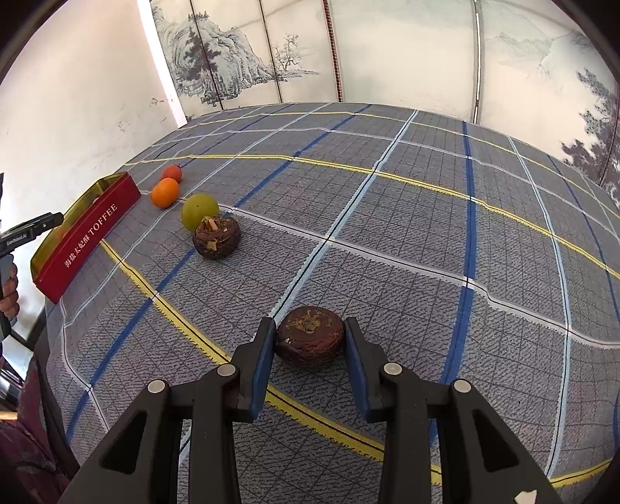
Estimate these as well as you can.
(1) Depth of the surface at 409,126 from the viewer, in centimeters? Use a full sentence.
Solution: The depth of the surface at 409,126 is 32.0 cm.
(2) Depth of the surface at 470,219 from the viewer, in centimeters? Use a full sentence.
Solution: The depth of the surface at 470,219 is 16.9 cm.
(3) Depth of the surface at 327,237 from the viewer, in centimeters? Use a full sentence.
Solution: The depth of the surface at 327,237 is 17.8 cm.
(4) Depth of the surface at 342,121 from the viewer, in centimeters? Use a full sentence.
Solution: The depth of the surface at 342,121 is 36.1 cm.
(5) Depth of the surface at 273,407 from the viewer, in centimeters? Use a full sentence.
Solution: The depth of the surface at 273,407 is 10.6 cm.
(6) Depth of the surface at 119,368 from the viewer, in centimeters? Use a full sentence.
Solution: The depth of the surface at 119,368 is 12.5 cm.
